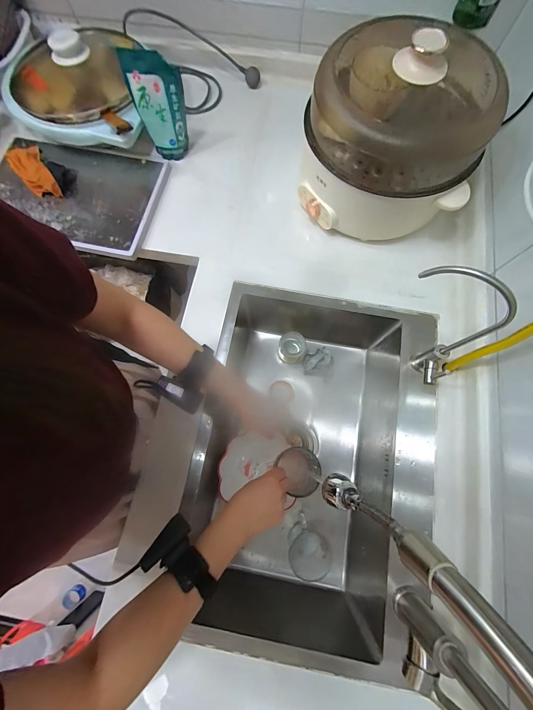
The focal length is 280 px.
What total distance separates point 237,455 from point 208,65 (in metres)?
1.07

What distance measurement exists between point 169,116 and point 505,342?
2.660ft

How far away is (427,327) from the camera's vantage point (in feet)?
2.07

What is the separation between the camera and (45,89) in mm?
657

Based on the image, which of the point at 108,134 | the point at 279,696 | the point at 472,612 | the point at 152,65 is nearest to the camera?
the point at 472,612

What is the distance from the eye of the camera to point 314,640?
479 mm

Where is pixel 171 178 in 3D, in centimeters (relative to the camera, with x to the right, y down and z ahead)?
(-23.6, -44.0, 70.4)

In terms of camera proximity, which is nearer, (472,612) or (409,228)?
(472,612)

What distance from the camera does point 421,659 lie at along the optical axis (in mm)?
392

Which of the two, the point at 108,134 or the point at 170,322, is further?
the point at 108,134

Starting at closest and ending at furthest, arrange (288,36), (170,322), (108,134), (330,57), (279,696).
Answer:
(170,322)
(279,696)
(330,57)
(108,134)
(288,36)

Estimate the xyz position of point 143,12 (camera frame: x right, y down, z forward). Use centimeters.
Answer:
(-32.9, -91.7, 75.8)

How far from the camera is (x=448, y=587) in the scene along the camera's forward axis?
20.1 centimetres

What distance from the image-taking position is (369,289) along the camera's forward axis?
0.64 m

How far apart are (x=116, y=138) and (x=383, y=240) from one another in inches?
25.93

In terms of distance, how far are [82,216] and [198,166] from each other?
1.004 feet

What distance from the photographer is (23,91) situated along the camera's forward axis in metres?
0.69

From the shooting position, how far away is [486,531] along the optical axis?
1.432 ft

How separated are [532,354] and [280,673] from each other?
2.187ft

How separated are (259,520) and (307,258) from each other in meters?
0.55

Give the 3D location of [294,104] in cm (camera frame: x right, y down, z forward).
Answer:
(6.5, -59.0, 66.7)

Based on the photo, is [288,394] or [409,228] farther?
[288,394]

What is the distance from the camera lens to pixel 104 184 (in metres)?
0.70
